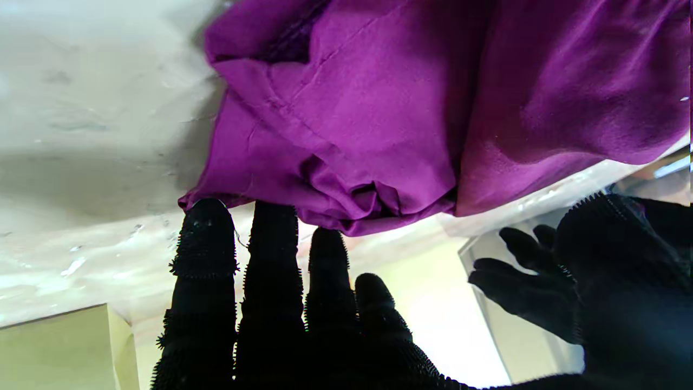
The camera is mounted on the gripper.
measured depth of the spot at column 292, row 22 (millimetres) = 63
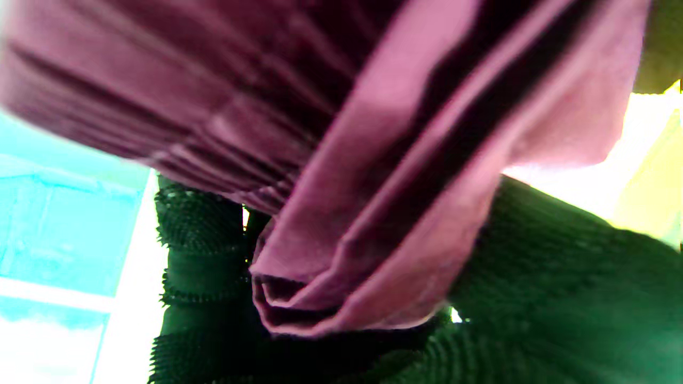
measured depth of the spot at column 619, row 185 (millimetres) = 543
